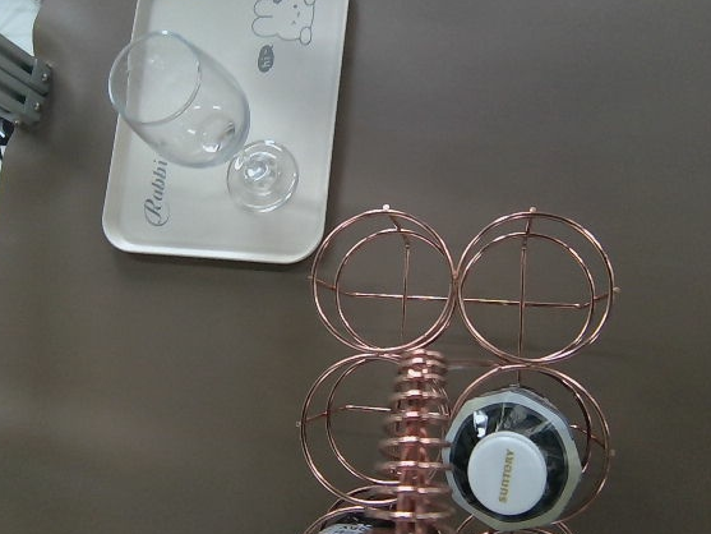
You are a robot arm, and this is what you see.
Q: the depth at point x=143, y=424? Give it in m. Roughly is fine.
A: 0.54 m or so.
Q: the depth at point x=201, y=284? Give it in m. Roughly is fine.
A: Close to 0.55 m.
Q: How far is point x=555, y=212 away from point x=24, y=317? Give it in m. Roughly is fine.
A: About 0.51 m.
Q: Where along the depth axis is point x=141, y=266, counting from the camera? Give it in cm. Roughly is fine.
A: Close to 57 cm.
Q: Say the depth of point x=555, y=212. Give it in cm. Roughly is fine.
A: Looks like 50 cm.
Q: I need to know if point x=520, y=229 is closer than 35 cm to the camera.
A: no
